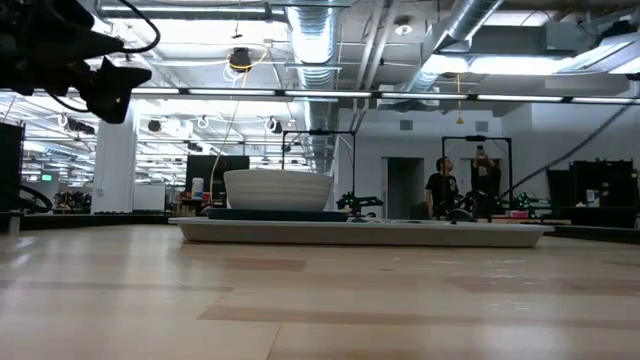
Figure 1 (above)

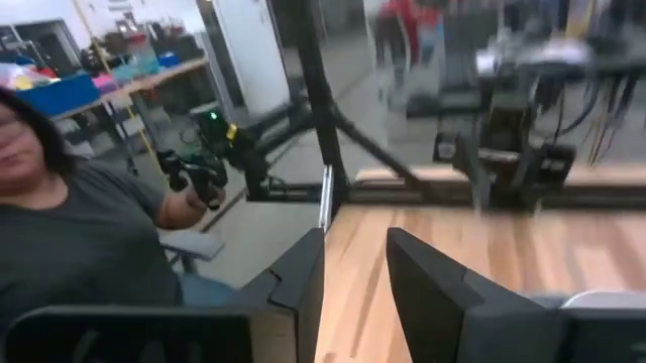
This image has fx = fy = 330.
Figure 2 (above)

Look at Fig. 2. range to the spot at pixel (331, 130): 0.7 metres
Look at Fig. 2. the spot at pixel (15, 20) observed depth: 2.9 metres
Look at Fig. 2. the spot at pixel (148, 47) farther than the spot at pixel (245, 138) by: 2.9 metres
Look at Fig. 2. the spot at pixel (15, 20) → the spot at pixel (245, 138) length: 3.6 metres
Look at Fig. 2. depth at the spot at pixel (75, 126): 3.2 metres
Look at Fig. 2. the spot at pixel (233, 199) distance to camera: 2.8 metres
